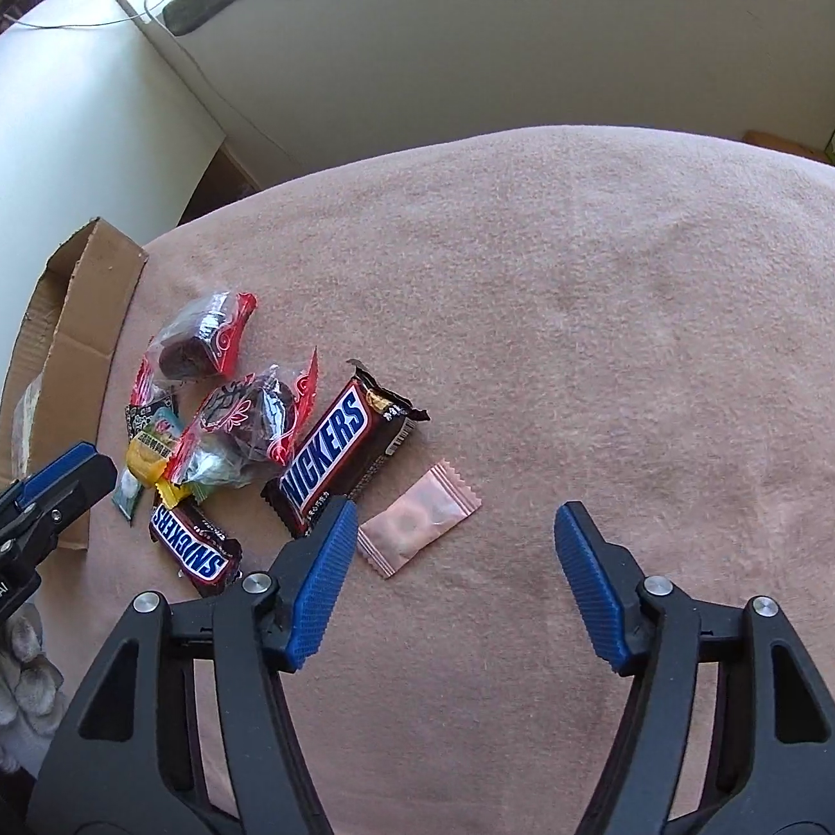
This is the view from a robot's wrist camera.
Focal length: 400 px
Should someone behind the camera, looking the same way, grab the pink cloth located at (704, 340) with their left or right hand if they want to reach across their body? Left
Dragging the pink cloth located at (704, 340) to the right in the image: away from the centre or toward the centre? Away from the centre
